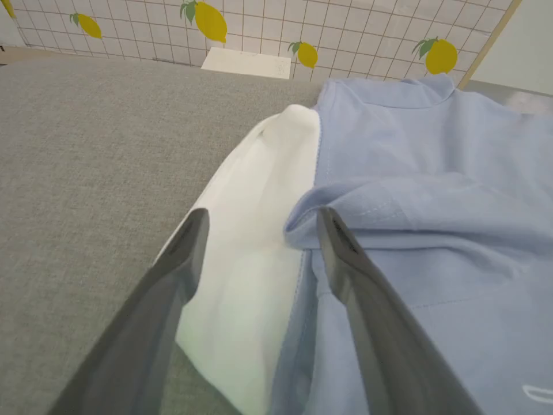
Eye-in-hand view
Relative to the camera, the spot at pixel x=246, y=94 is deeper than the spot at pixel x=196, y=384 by 0.140 meters.
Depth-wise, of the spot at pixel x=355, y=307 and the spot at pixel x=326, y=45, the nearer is the spot at pixel x=355, y=307.
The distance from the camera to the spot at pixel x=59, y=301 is 0.134 meters.
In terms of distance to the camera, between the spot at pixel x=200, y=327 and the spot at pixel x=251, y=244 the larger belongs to the spot at pixel x=251, y=244.
